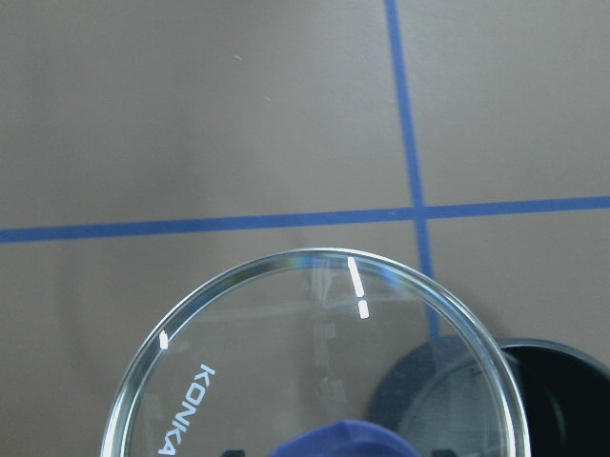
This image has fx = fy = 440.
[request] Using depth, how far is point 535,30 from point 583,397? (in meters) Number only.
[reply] 0.298
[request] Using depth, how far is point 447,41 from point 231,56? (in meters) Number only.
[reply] 0.180
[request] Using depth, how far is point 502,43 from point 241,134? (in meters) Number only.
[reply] 0.236
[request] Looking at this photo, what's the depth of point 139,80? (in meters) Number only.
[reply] 0.343
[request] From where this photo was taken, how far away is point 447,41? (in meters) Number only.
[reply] 0.371
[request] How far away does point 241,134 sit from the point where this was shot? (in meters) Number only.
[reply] 0.346
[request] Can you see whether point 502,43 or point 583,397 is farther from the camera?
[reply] point 502,43
